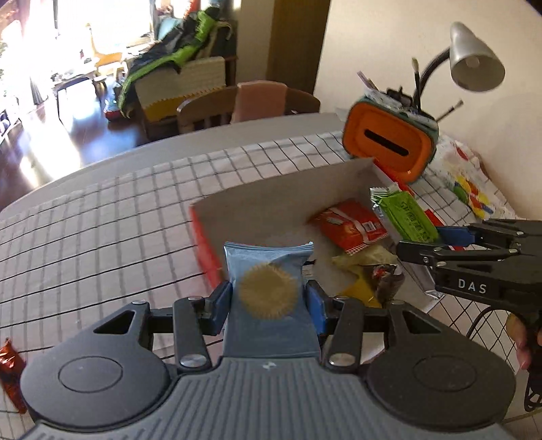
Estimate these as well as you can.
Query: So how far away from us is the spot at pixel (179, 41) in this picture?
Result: 147.7cm
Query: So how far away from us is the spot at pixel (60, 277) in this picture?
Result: 28.5cm
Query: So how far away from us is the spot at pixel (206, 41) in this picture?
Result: 149.9cm
